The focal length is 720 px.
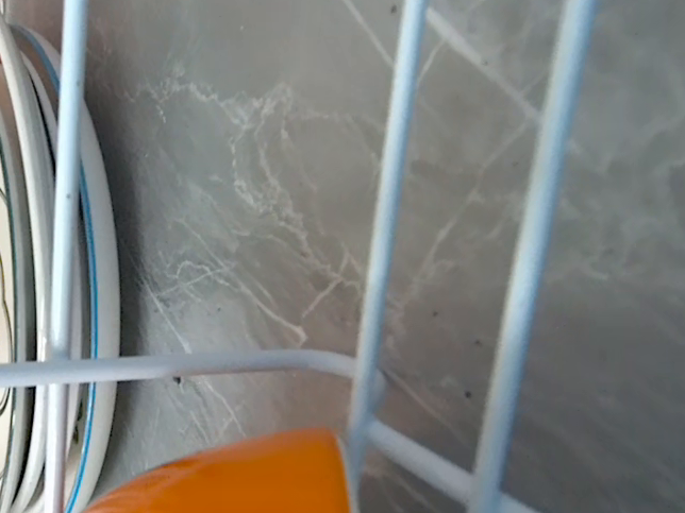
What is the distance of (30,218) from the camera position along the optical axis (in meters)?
0.20

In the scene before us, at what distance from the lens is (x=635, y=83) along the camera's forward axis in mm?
120

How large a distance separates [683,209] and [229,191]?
0.11 m

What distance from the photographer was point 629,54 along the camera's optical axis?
121mm

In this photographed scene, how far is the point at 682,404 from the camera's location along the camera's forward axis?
11.4cm

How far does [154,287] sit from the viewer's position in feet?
0.73

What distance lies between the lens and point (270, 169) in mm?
180

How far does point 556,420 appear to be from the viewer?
127mm

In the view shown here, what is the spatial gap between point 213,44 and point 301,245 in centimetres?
6.3

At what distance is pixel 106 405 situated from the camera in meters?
0.22

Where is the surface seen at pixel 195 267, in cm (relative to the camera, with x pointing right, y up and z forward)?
(-4.3, -0.3, 20.5)

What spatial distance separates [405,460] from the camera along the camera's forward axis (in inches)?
5.88

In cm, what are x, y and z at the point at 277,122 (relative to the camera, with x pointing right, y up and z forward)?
(-1.7, 3.0, 17.8)

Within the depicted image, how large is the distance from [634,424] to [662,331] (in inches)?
0.52

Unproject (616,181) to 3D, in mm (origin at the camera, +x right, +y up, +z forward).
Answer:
(37, 10, 121)

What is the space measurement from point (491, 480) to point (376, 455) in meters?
0.03

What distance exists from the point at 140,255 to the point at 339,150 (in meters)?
0.10

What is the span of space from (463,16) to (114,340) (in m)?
0.13
